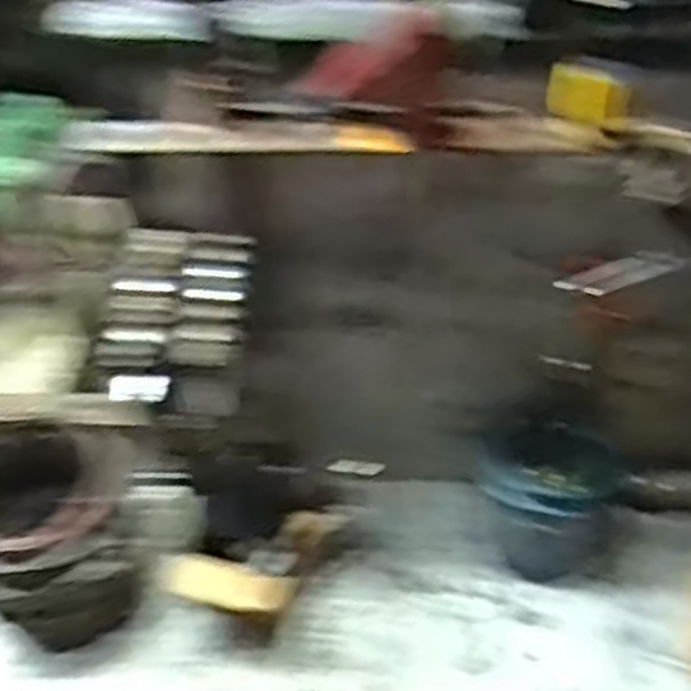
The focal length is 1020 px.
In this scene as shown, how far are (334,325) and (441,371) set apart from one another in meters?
0.086

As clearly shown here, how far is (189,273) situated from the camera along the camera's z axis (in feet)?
2.018

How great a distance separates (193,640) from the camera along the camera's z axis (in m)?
0.731

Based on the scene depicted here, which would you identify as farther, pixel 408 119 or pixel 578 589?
pixel 578 589

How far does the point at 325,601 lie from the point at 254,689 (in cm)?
7.9

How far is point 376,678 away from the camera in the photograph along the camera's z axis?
71.7 centimetres

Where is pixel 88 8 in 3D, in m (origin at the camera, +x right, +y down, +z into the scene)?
(-0.136, -0.179, 0.537)

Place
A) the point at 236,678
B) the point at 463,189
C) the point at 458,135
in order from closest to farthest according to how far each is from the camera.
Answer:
the point at 458,135
the point at 463,189
the point at 236,678

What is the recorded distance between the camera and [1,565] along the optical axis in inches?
26.27

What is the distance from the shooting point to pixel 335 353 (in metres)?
0.736

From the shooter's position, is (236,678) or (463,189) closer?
(463,189)

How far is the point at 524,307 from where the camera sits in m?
0.676

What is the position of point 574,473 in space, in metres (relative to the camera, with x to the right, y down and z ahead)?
(0.173, 0.097, 0.776)

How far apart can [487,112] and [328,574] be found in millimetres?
379

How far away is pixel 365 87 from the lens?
0.553m

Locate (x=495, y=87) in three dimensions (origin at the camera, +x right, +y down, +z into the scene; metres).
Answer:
(0.081, -0.140, 0.551)

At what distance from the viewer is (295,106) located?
1.856 ft

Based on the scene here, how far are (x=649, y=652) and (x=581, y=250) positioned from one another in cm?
28.3

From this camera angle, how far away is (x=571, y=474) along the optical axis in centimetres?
77.8

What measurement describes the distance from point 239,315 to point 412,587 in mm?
281

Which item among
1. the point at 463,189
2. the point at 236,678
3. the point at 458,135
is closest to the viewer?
the point at 458,135

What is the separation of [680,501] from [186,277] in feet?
1.322

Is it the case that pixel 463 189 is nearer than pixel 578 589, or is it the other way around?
pixel 463 189
